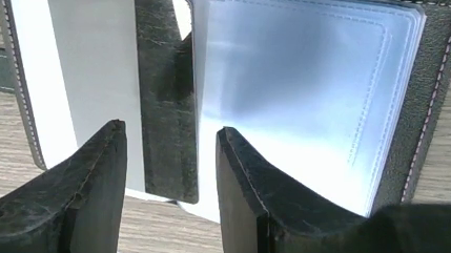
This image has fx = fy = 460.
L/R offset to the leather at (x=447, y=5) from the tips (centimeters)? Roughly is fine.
right 8 centimeters
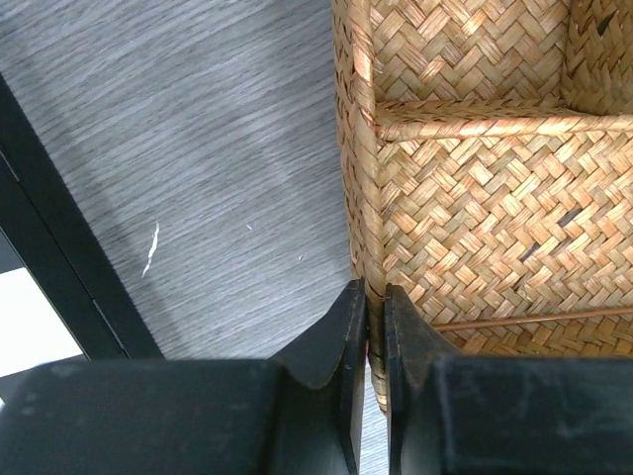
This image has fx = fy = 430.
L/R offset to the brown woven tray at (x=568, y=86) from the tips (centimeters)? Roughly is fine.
right 7 centimeters
